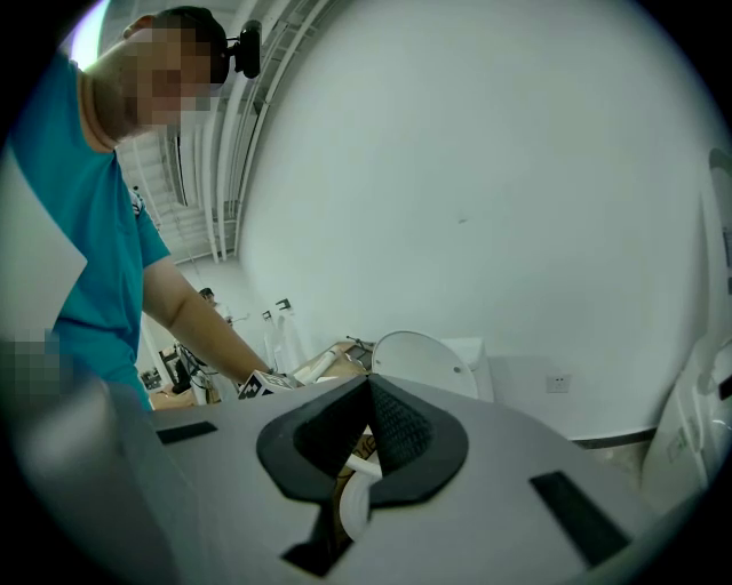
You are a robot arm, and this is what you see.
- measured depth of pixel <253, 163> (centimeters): 135
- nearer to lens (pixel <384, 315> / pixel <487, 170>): pixel <487, 170>
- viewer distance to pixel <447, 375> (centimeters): 39
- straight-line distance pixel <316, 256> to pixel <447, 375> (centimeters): 93
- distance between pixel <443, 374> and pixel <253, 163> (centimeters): 227
